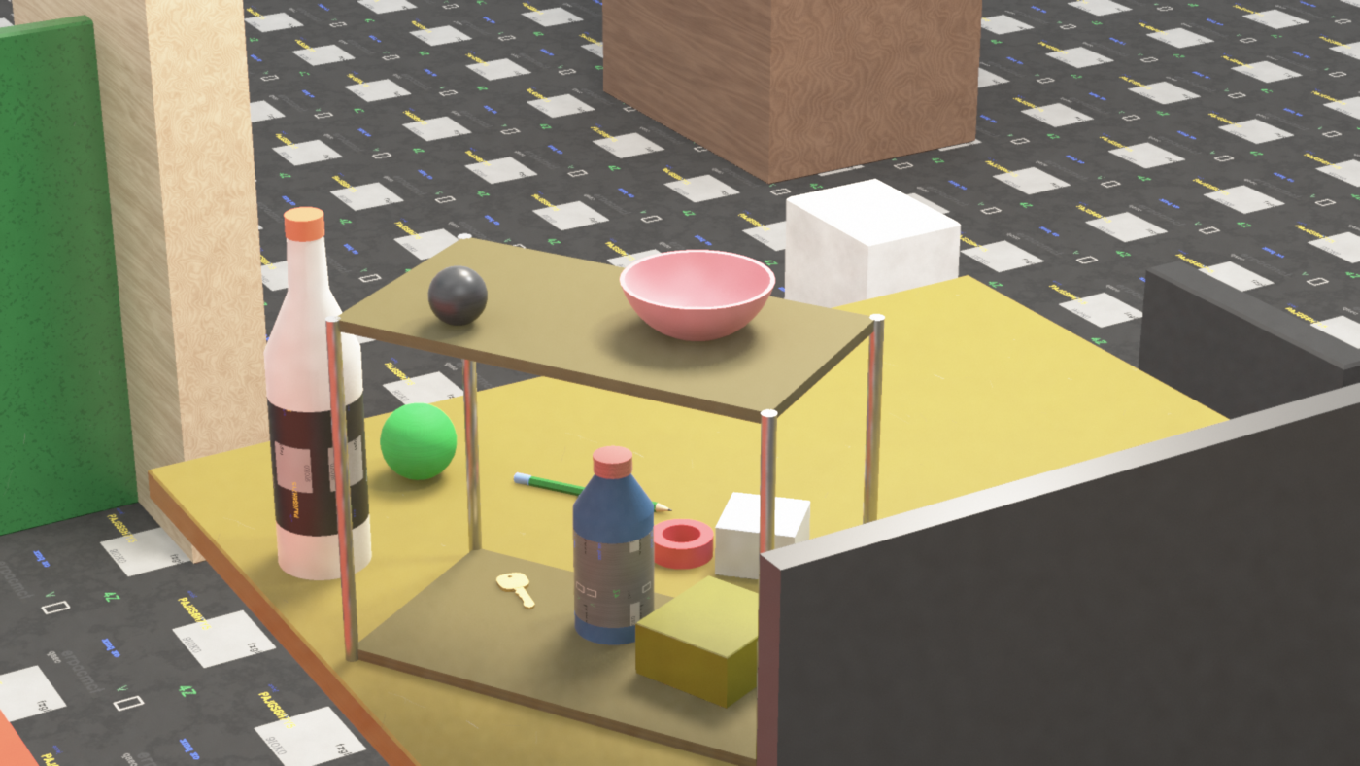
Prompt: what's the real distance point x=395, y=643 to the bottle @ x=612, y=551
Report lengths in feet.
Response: About 0.6 feet.

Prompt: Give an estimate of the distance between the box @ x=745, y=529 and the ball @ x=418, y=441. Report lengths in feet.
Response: About 1.0 feet.

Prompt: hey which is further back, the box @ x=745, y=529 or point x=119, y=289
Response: Point x=119, y=289.

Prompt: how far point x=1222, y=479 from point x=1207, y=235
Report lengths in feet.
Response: About 11.6 feet.

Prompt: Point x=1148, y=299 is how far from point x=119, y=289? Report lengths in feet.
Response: About 4.8 feet.

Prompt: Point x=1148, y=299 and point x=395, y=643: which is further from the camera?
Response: Point x=1148, y=299.

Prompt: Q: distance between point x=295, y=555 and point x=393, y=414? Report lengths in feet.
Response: About 0.6 feet.

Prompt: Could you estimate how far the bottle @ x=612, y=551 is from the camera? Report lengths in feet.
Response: About 6.5 feet.

